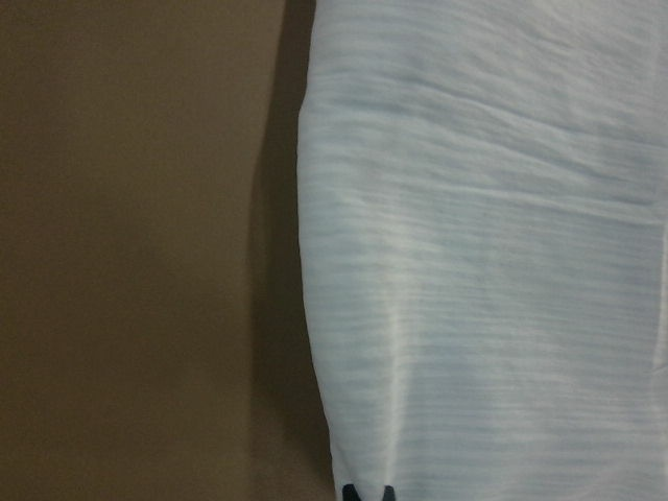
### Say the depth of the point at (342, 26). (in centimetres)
16.5 cm

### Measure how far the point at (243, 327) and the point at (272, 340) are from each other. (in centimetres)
1.2 cm

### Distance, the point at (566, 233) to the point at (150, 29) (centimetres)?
17.6 cm

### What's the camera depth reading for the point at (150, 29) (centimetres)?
16.6 cm

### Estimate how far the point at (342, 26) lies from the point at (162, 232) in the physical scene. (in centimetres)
9.3 cm

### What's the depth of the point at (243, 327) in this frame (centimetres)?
17.3 cm

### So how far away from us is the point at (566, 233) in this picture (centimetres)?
20.1 cm

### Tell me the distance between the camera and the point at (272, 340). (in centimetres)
17.5 cm

